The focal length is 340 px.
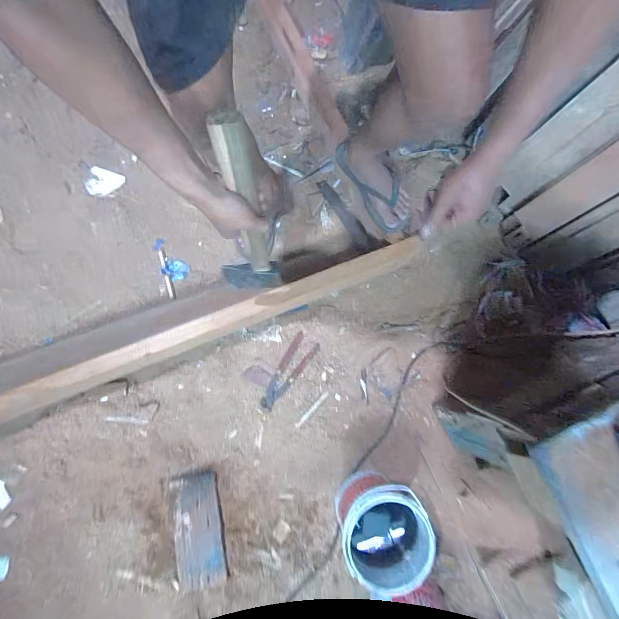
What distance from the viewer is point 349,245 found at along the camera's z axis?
1.005 metres

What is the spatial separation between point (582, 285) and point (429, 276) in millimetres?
406

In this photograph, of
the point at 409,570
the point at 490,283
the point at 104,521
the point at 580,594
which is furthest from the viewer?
the point at 490,283

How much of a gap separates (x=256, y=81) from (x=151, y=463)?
1.228m

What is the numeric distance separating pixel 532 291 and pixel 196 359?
39.00 inches

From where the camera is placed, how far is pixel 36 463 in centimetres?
87.3

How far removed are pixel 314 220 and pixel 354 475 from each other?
73.7 centimetres

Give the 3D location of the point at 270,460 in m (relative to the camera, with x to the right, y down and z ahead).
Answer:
(-0.102, 0.400, 0.899)

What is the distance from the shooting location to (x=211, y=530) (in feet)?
2.775

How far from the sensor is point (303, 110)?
1106 millimetres

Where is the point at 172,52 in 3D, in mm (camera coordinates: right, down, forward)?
(-187, -352, 467)

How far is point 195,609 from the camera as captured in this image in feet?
2.697

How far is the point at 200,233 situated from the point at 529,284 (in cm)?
99.2

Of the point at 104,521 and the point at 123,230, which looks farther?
the point at 123,230

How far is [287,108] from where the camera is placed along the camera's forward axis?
112.8 centimetres

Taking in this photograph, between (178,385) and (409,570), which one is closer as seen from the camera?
(409,570)

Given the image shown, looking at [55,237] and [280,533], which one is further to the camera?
[55,237]

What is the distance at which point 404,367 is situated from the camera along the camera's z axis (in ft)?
3.123

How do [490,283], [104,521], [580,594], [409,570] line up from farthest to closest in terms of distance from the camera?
[490,283], [104,521], [409,570], [580,594]

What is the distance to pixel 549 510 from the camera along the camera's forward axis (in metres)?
0.552

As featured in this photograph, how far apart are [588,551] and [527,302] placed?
71.0 cm

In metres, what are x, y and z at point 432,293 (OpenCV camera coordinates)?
(0.366, -0.048, 1.014)

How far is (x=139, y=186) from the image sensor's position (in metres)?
1.076
